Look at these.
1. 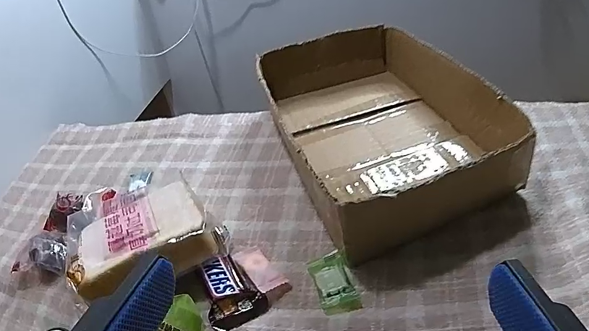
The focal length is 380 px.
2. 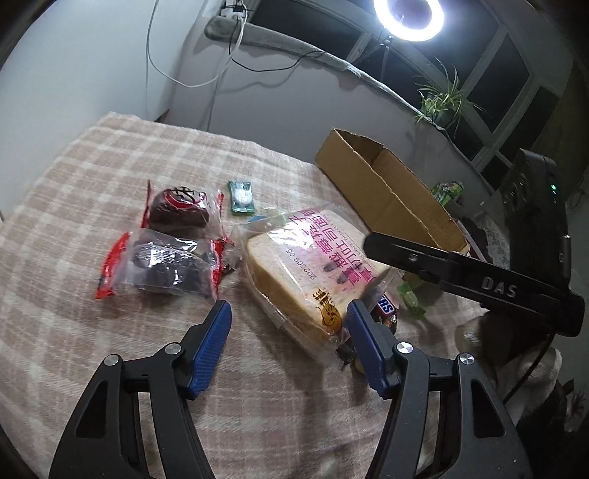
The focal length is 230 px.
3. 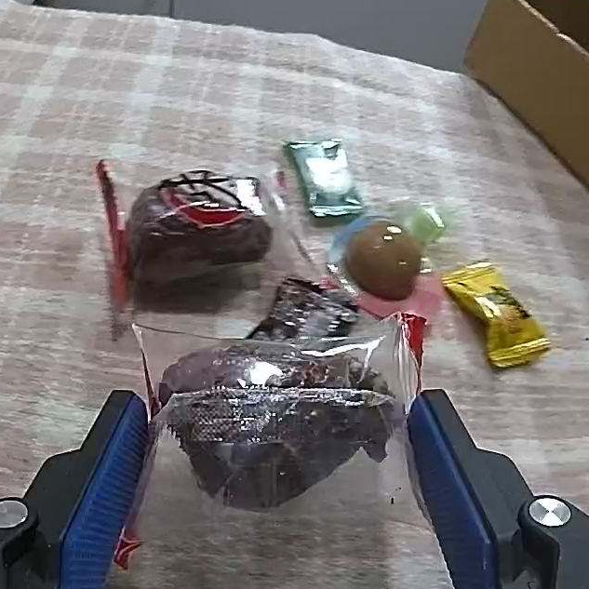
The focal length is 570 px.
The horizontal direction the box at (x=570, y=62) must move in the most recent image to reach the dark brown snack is left.
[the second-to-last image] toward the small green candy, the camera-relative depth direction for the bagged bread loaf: farther
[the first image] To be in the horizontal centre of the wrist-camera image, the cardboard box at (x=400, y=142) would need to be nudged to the left.
